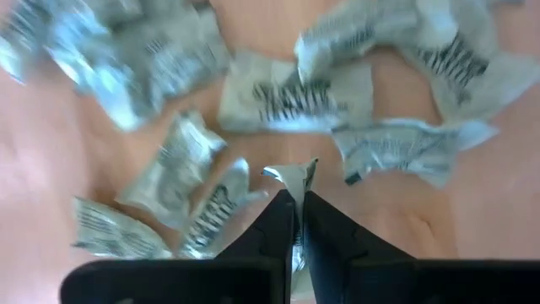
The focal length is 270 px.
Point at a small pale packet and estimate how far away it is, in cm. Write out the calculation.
Location: (268, 104)
Endpoints: (224, 89), (372, 106)
Apparent size = sqrt((372 - 224)^2 + (106 - 89)^2) = 149 px
Physical size ≈ 5.8 cm
Depth = focal length * physical size / apparent size = 270 * 5.8 / 149 = 10.5 cm
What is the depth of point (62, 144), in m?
0.123
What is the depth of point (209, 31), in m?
0.107
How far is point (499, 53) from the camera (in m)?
0.098
